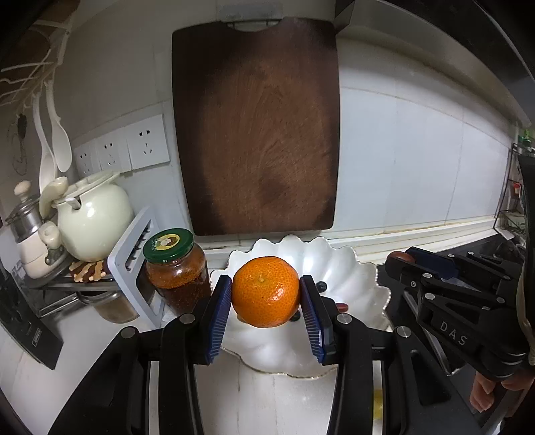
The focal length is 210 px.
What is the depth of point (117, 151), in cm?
30.3
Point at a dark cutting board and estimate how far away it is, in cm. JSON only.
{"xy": [256, 127], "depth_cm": 28.9}
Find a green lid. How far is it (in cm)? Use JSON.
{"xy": [168, 246], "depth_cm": 27.2}
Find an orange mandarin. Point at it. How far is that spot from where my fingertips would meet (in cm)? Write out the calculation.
Where the fingertips would meet: at (265, 281), depth ≈ 13.1 cm
Orange mandarin: at (266, 291), depth ≈ 10.6 cm
Ahead = object depth − fingertip depth = 10.6 − 13.1 = -2.5 cm
Right of the fingertips ≈ 0.1 cm
Down from the fingertips ≈ -0.1 cm
Total distance = √(ahead² + right² + down²) = √((-2.5)² + 0.1² + (-0.1)²) = 2.5 cm
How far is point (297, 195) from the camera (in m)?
0.347
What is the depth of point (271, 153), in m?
0.311
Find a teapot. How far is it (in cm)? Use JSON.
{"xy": [90, 218], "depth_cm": 22.7}
